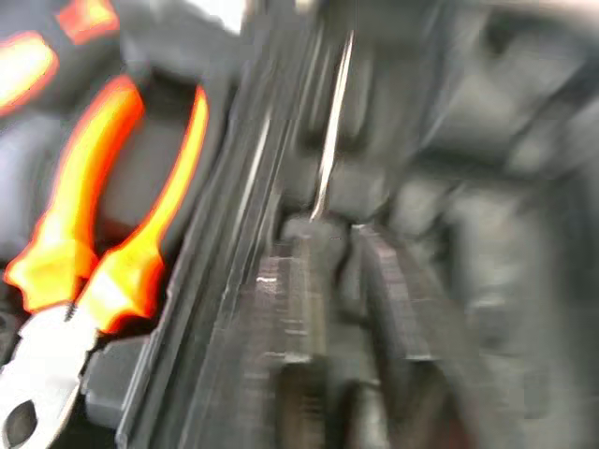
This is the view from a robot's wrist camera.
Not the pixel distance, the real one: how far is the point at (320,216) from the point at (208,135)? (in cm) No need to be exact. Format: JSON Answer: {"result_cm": 5}
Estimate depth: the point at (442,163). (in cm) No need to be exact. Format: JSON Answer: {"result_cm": 16}
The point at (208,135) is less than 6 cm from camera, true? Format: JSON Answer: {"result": false}
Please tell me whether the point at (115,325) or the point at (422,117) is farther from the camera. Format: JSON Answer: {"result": "point at (422,117)"}
